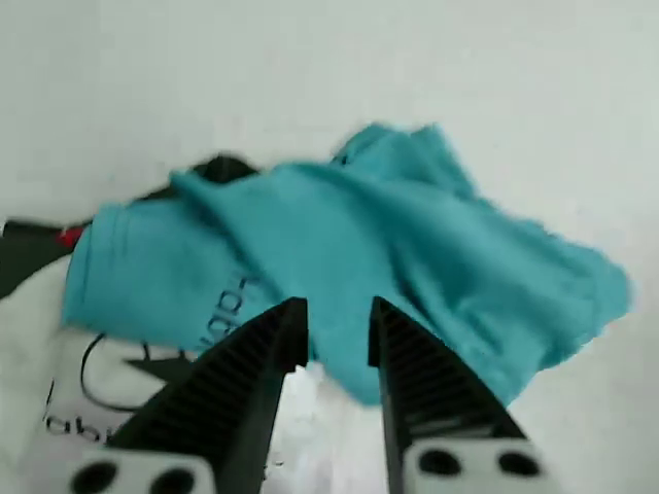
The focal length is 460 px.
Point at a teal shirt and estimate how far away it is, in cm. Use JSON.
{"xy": [389, 221], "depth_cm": 29.9}
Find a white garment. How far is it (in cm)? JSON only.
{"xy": [63, 406], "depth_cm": 25.7}
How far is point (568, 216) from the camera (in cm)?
31.7
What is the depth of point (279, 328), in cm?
11.7
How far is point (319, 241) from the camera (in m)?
0.300
